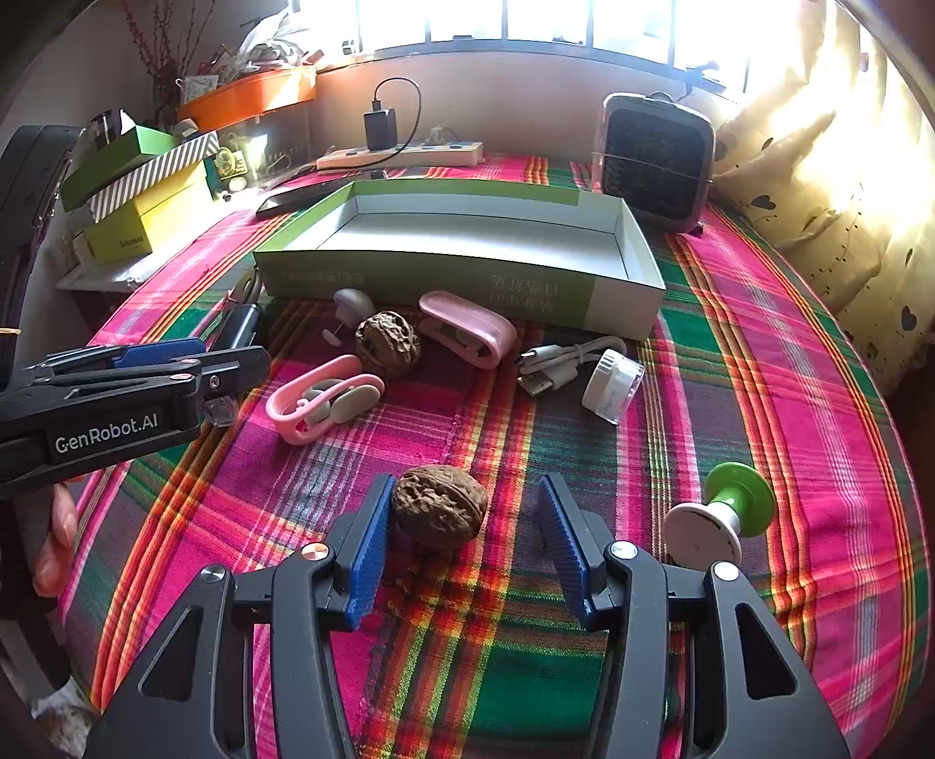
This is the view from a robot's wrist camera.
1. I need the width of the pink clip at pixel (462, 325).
approximately 2.4 cm
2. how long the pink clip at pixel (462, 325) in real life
approximately 4.8 cm
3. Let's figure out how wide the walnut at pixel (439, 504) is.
approximately 2.9 cm
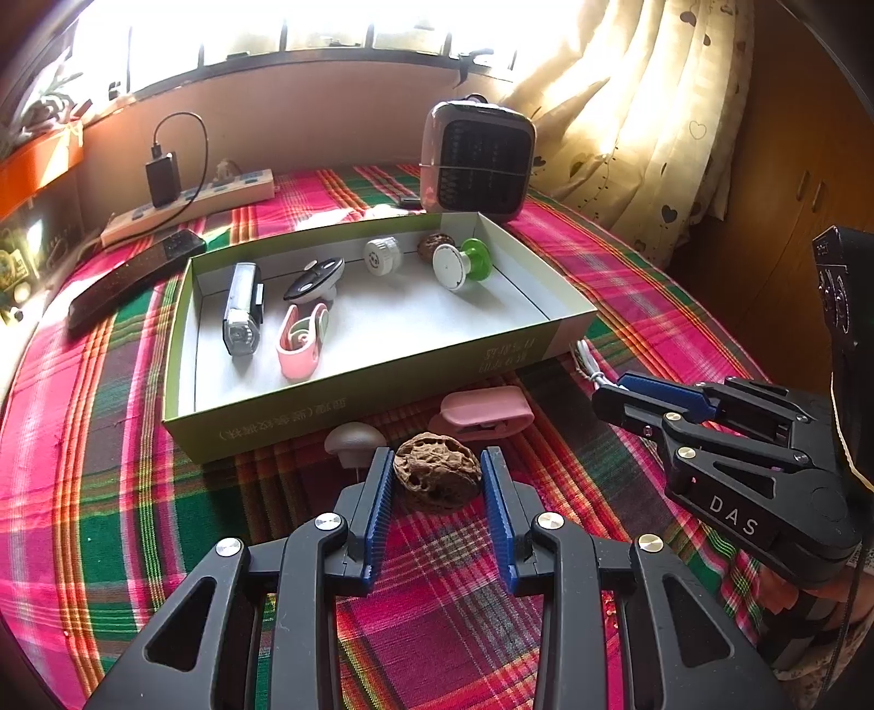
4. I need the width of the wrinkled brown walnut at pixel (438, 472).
approximately 2.6 cm
